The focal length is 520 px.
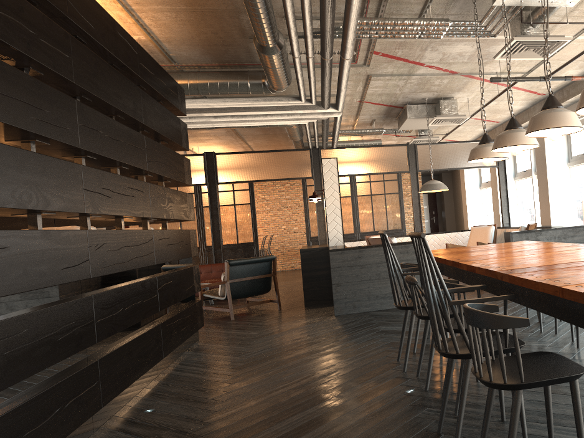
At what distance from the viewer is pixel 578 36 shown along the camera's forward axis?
5380 millimetres

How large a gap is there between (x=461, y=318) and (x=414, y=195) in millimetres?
8349

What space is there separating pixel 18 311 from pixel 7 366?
1.02 ft

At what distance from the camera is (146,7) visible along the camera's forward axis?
5.03m

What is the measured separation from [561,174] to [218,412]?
7.50m

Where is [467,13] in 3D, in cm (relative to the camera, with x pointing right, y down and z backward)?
(168, -205, -488)

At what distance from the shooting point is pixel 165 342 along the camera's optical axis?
4847 mm

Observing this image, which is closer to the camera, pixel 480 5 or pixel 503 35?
pixel 480 5

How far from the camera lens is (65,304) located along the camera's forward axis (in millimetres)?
3229

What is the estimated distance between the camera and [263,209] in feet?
51.3

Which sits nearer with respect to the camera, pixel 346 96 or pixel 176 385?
pixel 176 385

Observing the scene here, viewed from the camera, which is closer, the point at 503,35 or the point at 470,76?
the point at 503,35

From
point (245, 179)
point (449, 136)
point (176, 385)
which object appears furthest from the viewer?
point (449, 136)

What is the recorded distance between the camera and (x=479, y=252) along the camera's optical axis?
3.97 metres

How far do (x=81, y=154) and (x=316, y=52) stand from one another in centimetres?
313

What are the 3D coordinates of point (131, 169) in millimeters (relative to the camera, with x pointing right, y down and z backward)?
(-1192, -391, -4650)

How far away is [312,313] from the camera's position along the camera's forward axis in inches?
275

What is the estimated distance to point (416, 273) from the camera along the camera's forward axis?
364 centimetres

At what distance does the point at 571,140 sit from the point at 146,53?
23.0 feet

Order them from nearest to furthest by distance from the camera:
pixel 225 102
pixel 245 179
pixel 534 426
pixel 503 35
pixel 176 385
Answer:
pixel 534 426, pixel 176 385, pixel 503 35, pixel 225 102, pixel 245 179

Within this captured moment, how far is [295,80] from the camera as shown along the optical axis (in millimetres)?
7271

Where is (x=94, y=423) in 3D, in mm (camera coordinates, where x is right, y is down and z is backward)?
(-1107, 1217, -3569)

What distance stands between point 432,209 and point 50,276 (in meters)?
15.9
